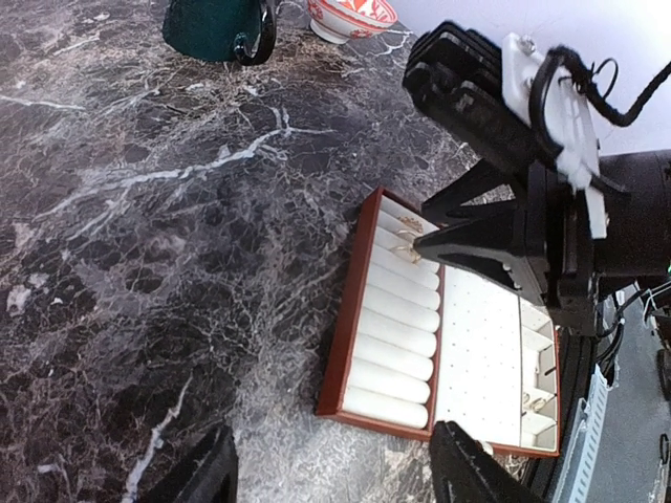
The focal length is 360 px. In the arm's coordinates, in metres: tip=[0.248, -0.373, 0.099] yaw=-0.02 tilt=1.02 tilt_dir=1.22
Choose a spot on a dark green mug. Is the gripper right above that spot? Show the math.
Dark green mug: pixel (211, 30)
Where the gripper would land: (252, 440)
Error right in the image ≈ -0.077 m
Error up in the image ≈ 0.271 m
Image right, in the arm's axes = (cos(yaw), sin(yaw)) = (cos(-0.02), sin(-0.02)) = (1.000, -0.020)
Image up, in the arm's axes = (-sin(yaw), cos(yaw)) = (0.020, 1.000)
Move = error right * image right + error up * image up = -0.077 * (1.000, -0.020) + 0.271 * (0.020, 1.000) = (-0.072, 0.273) m
Target = tip + move = (0.248, -0.373) + (-0.072, 0.273) = (0.176, -0.100) m
Length of the move = sqrt((-0.072)^2 + 0.273^2) = 0.282 m
Lined up (within 0.02 m)? 0.282 >= 0.02, so no
